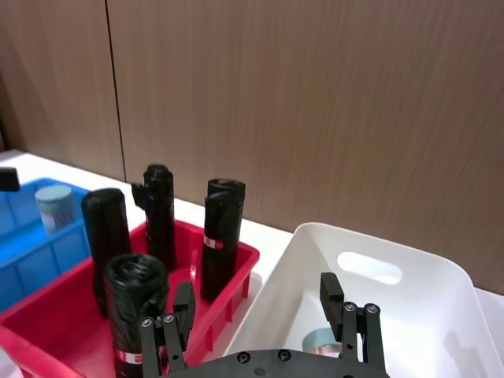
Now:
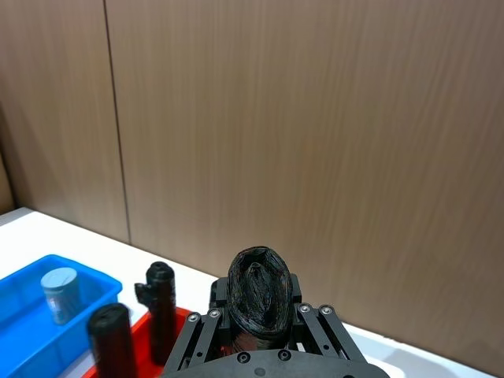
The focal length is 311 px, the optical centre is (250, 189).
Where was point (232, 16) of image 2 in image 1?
out of view
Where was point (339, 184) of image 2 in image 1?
[340, 94]
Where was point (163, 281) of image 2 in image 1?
[161, 180]
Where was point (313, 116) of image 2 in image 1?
[313, 19]
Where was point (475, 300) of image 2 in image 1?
[474, 207]
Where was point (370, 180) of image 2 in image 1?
[371, 86]
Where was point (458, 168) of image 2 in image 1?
[462, 63]
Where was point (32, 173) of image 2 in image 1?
[23, 112]
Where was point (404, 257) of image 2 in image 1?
[404, 168]
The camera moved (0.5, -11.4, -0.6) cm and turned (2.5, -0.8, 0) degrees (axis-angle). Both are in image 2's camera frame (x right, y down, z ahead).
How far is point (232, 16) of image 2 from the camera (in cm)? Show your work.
Same point in image 1: out of view, so can't triangulate
Depth ≈ 45.2 cm
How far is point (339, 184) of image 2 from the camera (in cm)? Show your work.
Same point in image 1: (340, 94)
Lens distortion: small
Without the rotation = (340, 94) rotated by (-2.5, 0.8, 0) degrees = (344, 108)
Parallax in y = 108 − 184 = -76 px
Pixels from centre = 108 − 189 = -81 px
Depth = (focal length × move down − pixels from centre × move ahead) ÷ parallax = (311 × (-11.4) − (-81) × (-0.6)) ÷ (-76) = (-3545.4 − 48.6) ÷ (-76) = -3594 ÷ (-76) = 47.3 cm
